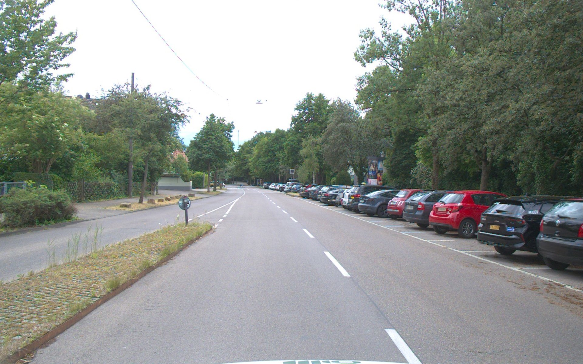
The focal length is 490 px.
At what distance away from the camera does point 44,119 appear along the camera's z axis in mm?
21715

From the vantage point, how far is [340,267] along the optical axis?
29.9 feet

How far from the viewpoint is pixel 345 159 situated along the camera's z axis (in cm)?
4789

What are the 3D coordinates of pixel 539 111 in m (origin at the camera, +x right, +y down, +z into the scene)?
(6.78, -1.81, 13.68)

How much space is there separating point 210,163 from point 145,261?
56.3 meters

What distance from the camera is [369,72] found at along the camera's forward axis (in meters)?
31.5

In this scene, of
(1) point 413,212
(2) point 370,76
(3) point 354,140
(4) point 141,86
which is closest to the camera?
(1) point 413,212

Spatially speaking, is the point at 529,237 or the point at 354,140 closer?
the point at 529,237

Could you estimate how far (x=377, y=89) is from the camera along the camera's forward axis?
2829cm

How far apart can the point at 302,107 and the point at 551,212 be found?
224ft

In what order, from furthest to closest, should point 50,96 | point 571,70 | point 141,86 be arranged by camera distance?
point 141,86, point 50,96, point 571,70

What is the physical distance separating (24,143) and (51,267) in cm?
1619

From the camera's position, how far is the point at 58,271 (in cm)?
777

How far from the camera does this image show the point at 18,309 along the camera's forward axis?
5365 mm

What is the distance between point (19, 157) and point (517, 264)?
25153 mm

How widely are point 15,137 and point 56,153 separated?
5.89 ft

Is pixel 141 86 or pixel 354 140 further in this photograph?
pixel 354 140

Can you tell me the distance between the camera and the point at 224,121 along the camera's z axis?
72.5 metres

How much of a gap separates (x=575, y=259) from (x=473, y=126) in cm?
1232

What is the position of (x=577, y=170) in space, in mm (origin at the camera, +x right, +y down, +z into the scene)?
(13728, -387, 23912)

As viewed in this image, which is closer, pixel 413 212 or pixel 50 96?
pixel 413 212

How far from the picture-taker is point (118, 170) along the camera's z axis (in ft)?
121

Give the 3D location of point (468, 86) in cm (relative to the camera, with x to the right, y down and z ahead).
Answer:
(753, -386, 2138)
